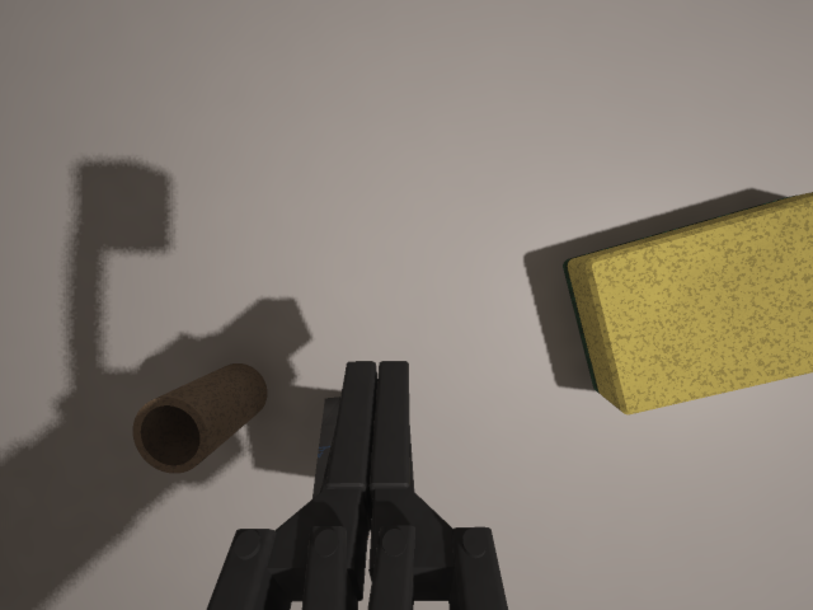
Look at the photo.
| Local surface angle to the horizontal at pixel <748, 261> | 0° |
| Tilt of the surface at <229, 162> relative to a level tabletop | 0° |
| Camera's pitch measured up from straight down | 8° |
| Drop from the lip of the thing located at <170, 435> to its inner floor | 4.9 cm |
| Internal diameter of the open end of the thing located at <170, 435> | 2.7 cm |
